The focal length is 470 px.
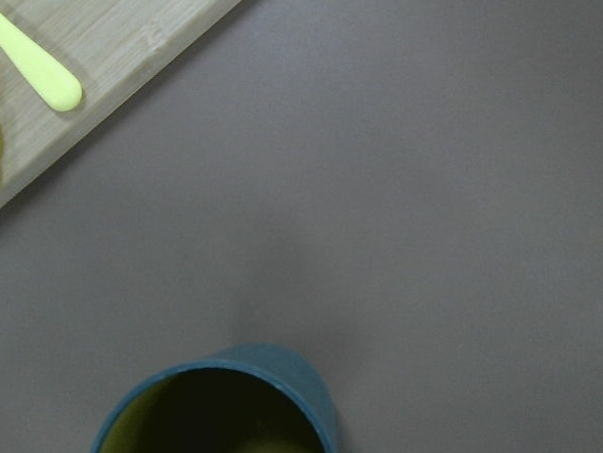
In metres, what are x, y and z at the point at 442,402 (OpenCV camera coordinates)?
(0.075, 0.094, 0.255)

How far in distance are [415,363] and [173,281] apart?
145 millimetres

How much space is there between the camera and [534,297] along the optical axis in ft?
0.83

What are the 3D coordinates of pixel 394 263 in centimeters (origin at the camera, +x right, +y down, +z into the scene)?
(5.1, 2.1, 26.3)

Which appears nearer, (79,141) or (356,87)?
(356,87)

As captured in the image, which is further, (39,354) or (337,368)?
(39,354)

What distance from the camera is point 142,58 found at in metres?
0.27

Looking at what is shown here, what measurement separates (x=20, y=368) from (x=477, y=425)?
0.881 ft

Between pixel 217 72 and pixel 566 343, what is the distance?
24.5cm

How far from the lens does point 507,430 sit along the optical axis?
249 millimetres

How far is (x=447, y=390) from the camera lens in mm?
255

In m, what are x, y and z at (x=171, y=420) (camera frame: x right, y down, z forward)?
(-0.061, 0.090, 0.219)

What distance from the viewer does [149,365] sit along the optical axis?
277 mm

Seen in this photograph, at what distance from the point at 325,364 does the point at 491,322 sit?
0.303ft

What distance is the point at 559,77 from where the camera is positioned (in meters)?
0.26

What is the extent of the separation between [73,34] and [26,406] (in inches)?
8.92

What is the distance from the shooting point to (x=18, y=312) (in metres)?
0.29

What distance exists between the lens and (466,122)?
26.2cm

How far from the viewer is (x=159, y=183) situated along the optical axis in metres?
0.28

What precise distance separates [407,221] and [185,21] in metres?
0.17

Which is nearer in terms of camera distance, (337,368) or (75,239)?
(337,368)
